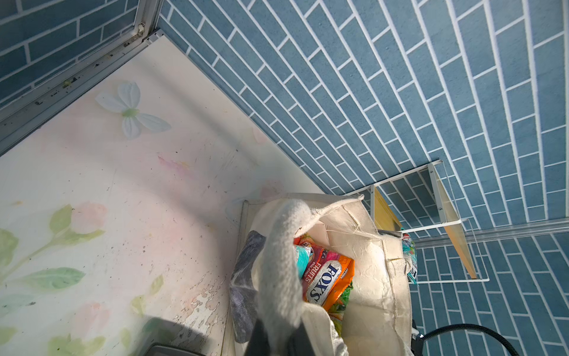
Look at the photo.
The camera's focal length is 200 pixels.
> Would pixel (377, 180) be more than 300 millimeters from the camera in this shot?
yep
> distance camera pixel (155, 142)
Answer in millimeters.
393 millimeters
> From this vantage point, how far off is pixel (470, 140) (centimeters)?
52.2 centimeters
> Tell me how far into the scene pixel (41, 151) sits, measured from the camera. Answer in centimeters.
28.3 centimeters
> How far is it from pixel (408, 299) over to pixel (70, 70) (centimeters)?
72.4 centimeters
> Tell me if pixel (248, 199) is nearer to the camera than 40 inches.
yep
